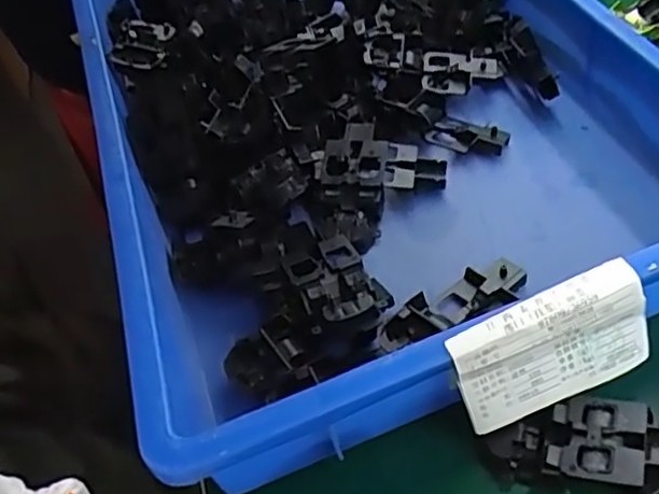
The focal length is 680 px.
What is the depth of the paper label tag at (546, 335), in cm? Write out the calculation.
Edges: (457, 387), (645, 301)
Physical span ≈ 10.3 cm
Span in pixels = √((645 − 457)² + (387 − 301)²) = 207 px
Distance from the camera = focal length × physical span ÷ span in pixels = 680 × 10.3 ÷ 207 = 33.8 cm
